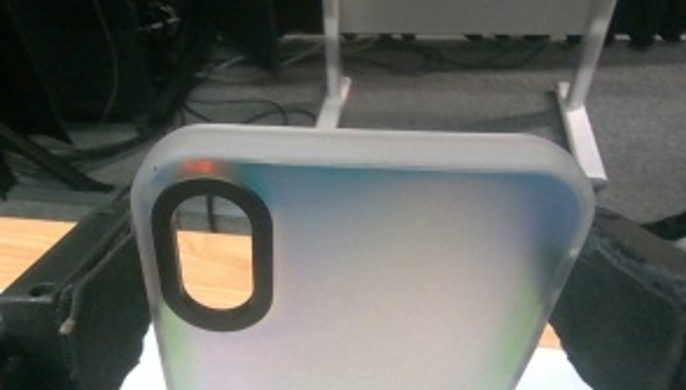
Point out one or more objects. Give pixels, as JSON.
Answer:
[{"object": "clear case", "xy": [362, 307]}]

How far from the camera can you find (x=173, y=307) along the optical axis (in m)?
0.079

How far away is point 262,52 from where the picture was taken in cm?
165.7

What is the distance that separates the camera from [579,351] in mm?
88

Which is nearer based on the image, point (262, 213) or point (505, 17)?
point (262, 213)

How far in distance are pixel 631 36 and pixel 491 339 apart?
7.172 ft

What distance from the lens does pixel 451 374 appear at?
0.298 ft

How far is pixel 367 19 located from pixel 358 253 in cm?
156.9

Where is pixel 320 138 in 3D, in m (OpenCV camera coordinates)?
(-0.003, -0.008, 0.069)

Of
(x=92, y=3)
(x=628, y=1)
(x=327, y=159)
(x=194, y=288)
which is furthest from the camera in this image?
(x=628, y=1)

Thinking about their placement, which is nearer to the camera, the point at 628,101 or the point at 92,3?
the point at 92,3

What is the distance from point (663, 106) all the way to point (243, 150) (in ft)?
6.214

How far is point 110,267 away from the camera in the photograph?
0.072 m

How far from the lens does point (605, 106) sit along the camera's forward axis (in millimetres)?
1670

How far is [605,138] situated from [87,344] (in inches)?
66.82

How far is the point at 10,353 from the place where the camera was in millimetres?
62

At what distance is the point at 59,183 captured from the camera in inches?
58.40

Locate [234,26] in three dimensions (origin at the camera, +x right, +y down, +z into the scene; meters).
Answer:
(-0.386, -0.594, 1.768)
